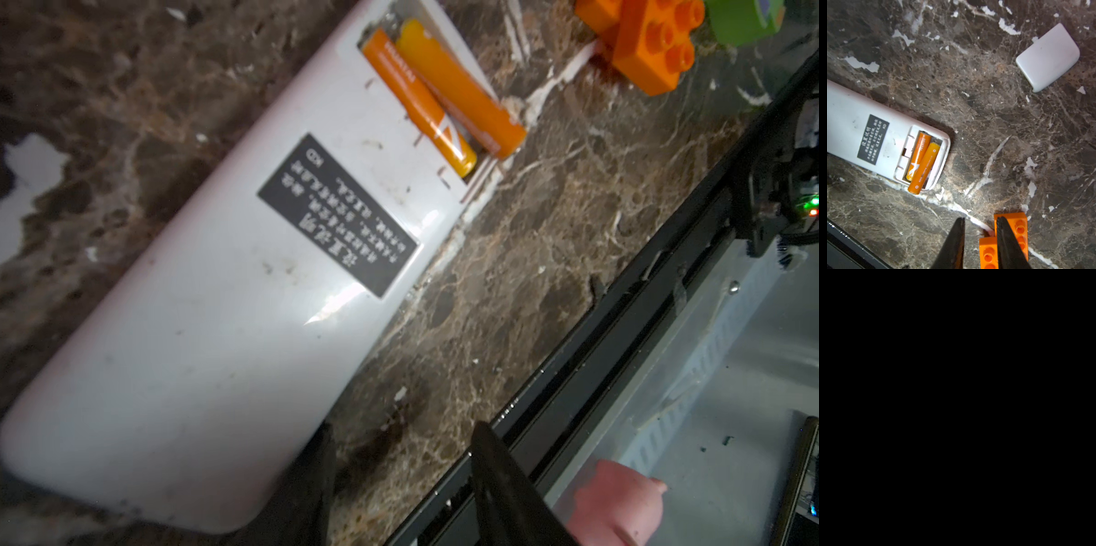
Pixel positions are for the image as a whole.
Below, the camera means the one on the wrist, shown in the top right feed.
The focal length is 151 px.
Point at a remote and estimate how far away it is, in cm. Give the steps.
Location: (836, 121)
Edge pixels: (853, 163), (880, 103)
Apparent size = √((880 − 853)² + (163 − 103)²) = 66 px
Actual size ≈ 5.4 cm
Distance = focal length × actual size / apparent size = 151 × 5.4 / 66 = 12.4 cm
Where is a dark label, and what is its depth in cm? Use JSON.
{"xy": [873, 140], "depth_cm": 12.7}
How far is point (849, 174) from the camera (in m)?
0.15
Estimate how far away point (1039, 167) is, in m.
0.15
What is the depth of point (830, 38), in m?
0.13
